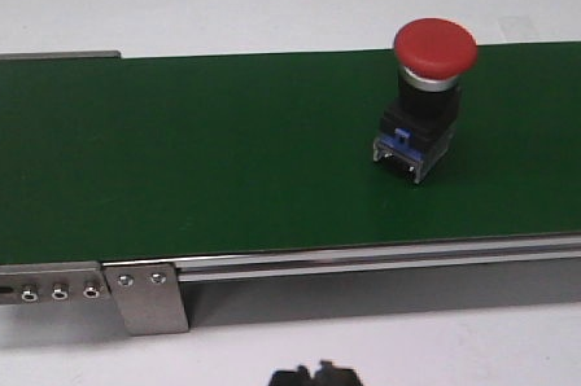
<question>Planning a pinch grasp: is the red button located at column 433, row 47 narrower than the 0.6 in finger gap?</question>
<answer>nope</answer>
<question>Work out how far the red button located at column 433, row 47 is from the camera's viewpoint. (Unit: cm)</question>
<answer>about 28.6 cm</answer>
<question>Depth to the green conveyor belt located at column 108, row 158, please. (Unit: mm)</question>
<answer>about 343 mm</answer>
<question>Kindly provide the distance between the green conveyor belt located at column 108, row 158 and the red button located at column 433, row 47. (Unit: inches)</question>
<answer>about 7.0 in</answer>
